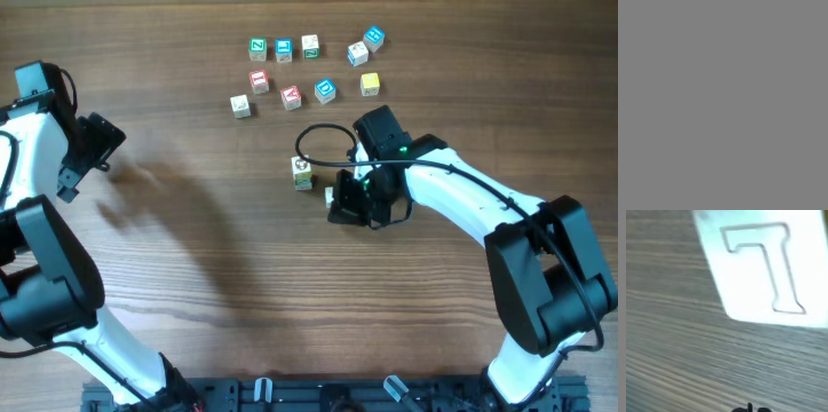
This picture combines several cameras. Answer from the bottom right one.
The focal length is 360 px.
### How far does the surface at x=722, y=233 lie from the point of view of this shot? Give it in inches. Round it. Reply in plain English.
The depth is 3 inches.

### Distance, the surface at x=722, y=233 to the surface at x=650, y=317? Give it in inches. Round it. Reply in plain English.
About 4 inches apart.

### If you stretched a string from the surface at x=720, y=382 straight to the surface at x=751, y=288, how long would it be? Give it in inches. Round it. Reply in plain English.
The distance is about 4 inches.

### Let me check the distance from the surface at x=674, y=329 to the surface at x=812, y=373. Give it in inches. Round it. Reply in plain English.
It comes to 3 inches.

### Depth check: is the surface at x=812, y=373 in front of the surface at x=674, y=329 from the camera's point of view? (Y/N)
Y

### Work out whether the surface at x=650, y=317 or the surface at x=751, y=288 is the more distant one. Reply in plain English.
The farther one is the surface at x=650, y=317.

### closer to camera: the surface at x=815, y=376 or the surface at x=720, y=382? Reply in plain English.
The surface at x=815, y=376 is nearer the lens.

